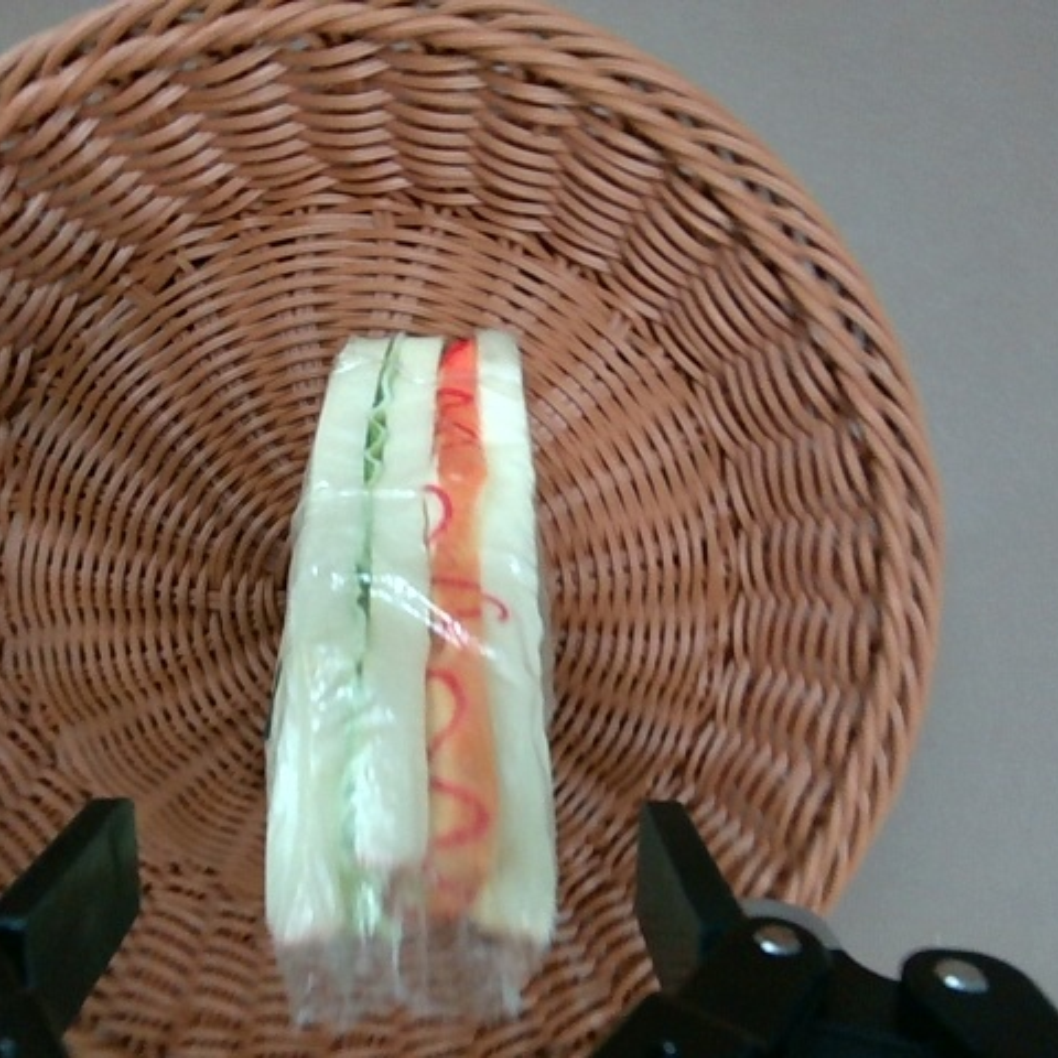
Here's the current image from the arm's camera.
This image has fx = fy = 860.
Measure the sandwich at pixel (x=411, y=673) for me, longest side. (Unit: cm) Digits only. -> 15.4
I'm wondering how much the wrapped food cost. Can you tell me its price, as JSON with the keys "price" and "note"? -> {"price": null, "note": "The price can't be told from the photo."}
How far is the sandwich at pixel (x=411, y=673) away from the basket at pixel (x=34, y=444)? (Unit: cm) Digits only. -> 15.3
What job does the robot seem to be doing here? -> Picking up or placing a sandwich
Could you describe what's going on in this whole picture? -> A sandwich in clear plastic wrap lies in a round, brown woven basket, with green and orange-red fillings showing between slices of white bread. Two dark gripper fingers reach in from the bottom corners. The basket sits on a plain grey surface.
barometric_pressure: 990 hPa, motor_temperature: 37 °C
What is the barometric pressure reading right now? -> 990 hPa
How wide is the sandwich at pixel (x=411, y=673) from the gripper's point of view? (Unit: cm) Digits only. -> 5.2
